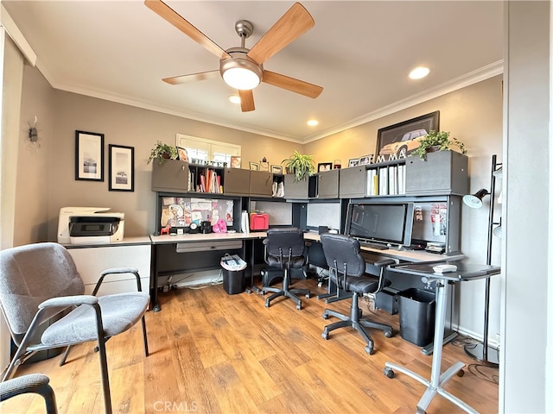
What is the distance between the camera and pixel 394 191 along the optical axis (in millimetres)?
2527

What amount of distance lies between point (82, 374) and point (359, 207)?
311 centimetres

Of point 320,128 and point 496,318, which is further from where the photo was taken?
point 320,128

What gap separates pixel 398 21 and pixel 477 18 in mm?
523

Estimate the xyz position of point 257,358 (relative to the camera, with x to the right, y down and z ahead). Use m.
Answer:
(-0.15, 1.17, 1.69)

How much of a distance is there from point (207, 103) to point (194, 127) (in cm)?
51

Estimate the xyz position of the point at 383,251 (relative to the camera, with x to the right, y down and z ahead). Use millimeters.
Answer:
(1119, 467, 2293)

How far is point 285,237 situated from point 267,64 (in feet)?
5.97

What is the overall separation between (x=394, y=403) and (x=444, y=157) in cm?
202

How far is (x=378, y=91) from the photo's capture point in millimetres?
2545

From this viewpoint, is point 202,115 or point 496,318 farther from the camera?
point 202,115

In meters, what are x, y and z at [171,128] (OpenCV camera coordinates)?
(-1.51, -1.14, 3.15)

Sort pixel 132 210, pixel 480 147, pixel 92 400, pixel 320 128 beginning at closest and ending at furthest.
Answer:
pixel 92 400 → pixel 480 147 → pixel 132 210 → pixel 320 128

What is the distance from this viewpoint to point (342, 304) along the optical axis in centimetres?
271

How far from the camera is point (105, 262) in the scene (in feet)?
7.13

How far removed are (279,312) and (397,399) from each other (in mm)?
1308

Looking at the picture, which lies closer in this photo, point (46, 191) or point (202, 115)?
point (46, 191)

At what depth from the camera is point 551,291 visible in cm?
47

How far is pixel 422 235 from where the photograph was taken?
250 centimetres

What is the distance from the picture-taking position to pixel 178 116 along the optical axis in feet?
10.5

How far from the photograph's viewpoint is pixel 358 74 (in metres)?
2.23

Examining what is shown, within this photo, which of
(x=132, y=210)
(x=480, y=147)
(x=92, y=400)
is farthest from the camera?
(x=132, y=210)

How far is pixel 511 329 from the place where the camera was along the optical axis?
0.96 m
